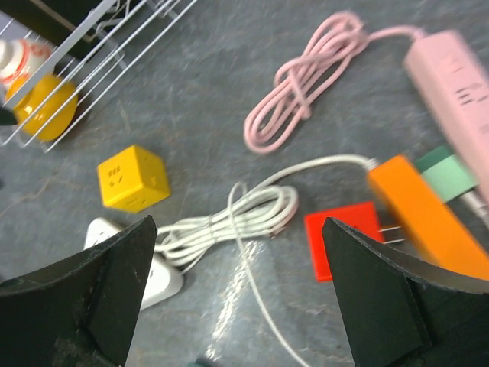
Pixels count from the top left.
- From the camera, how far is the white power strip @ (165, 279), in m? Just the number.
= 0.328
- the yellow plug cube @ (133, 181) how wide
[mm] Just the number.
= 85
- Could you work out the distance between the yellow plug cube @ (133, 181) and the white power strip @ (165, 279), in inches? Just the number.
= 4.6
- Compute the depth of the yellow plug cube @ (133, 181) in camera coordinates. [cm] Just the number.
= 34.6
